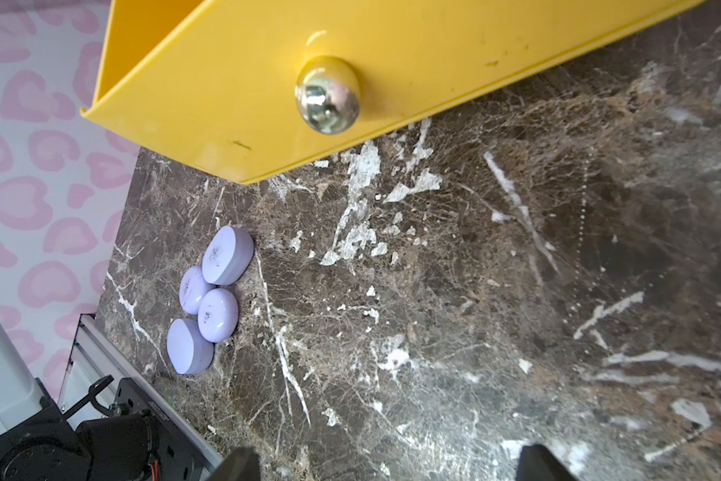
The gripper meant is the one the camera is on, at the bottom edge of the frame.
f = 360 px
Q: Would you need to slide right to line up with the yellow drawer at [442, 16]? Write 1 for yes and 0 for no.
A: 1
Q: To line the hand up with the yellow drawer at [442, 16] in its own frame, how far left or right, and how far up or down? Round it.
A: Right 2 cm, up 10 cm.
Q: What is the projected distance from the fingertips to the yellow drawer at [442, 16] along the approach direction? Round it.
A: Roughly 6 cm.
